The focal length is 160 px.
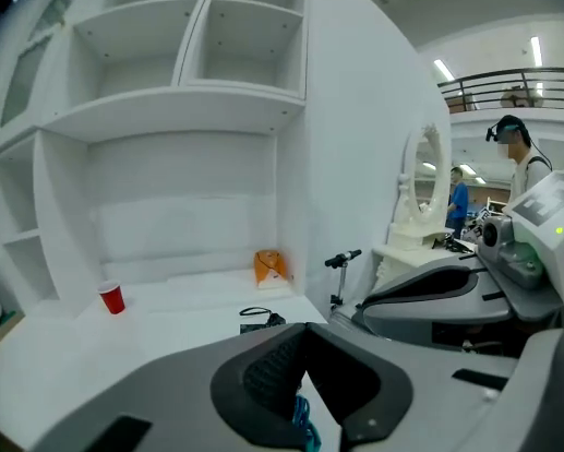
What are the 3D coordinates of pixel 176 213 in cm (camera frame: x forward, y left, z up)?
(55.7, 37.8, 5.1)

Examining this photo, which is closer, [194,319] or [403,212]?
[194,319]

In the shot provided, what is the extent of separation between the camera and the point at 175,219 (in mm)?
558

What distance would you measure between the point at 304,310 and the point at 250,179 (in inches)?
19.36

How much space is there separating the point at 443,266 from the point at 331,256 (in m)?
0.731

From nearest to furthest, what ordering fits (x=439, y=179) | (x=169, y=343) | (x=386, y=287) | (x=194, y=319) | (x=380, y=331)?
(x=380, y=331) → (x=386, y=287) → (x=169, y=343) → (x=194, y=319) → (x=439, y=179)

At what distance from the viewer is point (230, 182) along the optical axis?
0.603m

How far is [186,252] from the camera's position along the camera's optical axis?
0.582 m

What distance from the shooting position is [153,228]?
0.535 meters

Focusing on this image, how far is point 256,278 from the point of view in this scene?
51.9 cm

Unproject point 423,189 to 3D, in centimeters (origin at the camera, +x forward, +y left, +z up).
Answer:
(103.9, -111.8, 32.8)

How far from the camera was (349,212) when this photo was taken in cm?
81.5

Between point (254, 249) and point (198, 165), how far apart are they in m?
0.377

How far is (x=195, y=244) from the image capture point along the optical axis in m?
0.592

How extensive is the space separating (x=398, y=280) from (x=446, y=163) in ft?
6.151

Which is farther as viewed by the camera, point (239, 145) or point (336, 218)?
point (336, 218)

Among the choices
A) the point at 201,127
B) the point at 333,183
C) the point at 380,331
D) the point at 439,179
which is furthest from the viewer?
the point at 439,179

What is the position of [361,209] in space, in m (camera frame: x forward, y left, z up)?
(0.839, -0.431, 0.100)

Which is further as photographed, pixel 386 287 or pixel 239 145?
pixel 239 145

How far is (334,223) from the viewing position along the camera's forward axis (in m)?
0.791

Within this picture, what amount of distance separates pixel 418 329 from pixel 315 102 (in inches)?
33.95

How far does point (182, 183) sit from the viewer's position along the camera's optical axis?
1.804ft

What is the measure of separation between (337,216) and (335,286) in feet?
1.306
